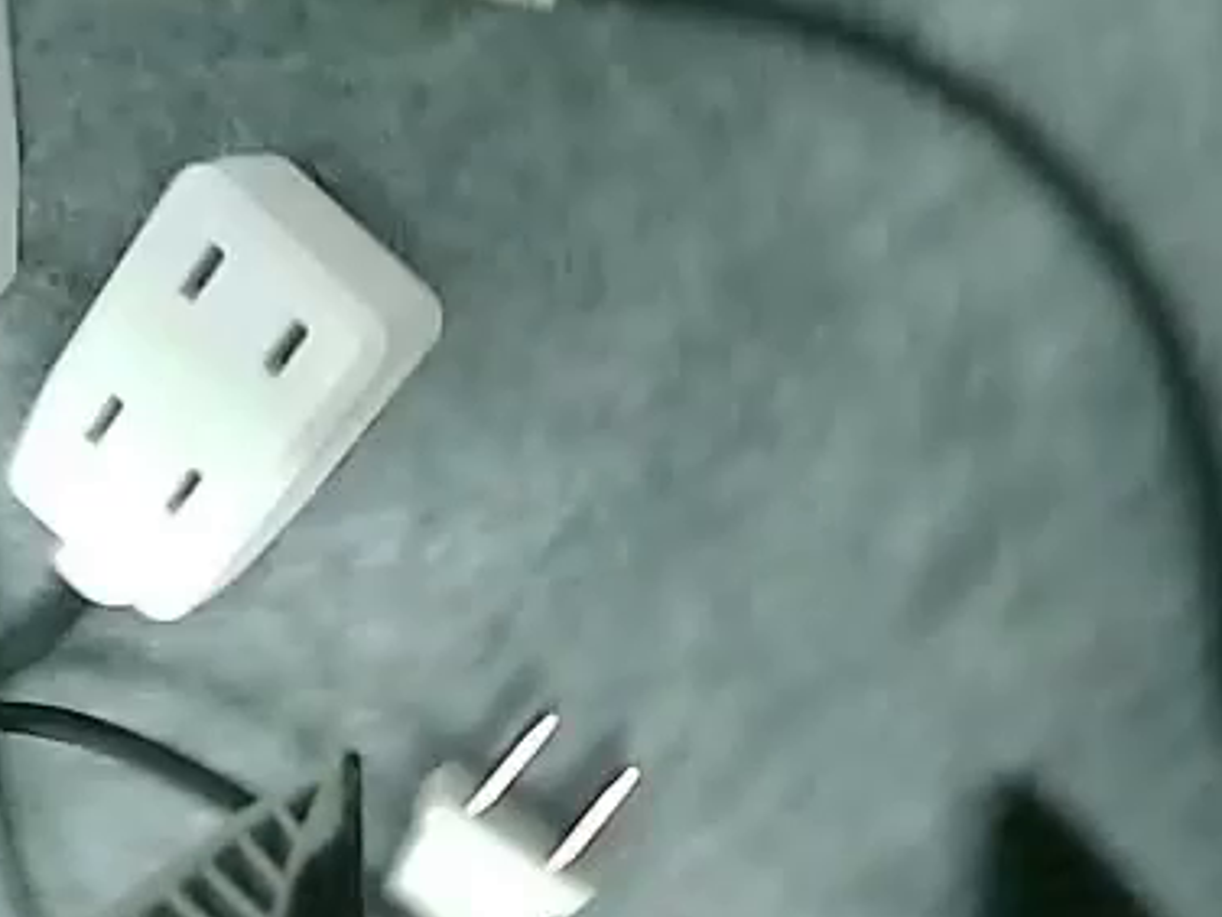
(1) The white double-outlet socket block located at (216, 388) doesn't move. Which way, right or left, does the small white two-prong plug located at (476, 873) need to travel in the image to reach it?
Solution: left
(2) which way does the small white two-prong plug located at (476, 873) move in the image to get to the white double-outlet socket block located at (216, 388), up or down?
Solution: up
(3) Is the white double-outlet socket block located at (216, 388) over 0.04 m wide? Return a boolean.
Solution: False
